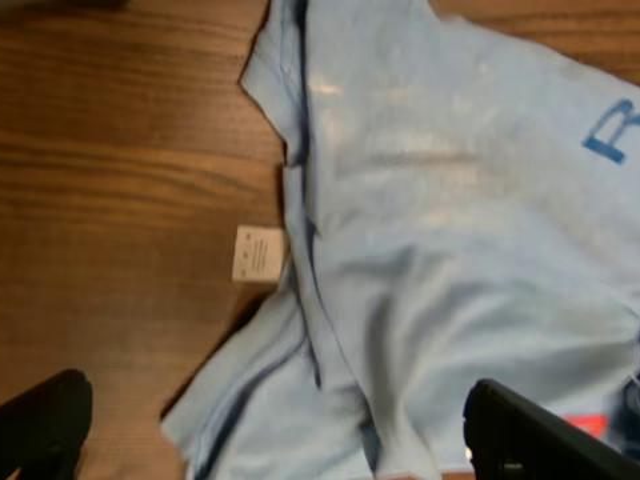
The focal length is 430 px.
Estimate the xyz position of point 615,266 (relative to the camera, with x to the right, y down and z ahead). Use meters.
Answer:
(0.165, 0.015, 0.257)

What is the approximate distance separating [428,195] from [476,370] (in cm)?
9.5

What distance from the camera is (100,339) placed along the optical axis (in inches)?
7.52

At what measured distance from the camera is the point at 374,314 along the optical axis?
21.8 centimetres

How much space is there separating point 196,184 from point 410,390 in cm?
14.2

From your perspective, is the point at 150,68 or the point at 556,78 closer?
the point at 150,68

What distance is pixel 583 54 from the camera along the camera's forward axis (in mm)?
214

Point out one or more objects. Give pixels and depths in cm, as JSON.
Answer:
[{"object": "small white label", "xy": [256, 254], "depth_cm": 19.9}]

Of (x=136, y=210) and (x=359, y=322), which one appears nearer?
(x=136, y=210)

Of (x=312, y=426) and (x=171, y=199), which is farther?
(x=312, y=426)

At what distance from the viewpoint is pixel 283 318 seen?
20.9 centimetres

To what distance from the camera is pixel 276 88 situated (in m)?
0.18

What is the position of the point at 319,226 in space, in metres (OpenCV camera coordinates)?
(-0.001, -0.006, 0.202)

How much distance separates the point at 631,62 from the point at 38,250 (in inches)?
11.34

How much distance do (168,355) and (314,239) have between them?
8.9 centimetres

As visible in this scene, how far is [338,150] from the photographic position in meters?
0.19

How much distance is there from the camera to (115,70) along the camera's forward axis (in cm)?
16.1

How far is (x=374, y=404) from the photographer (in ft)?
0.73
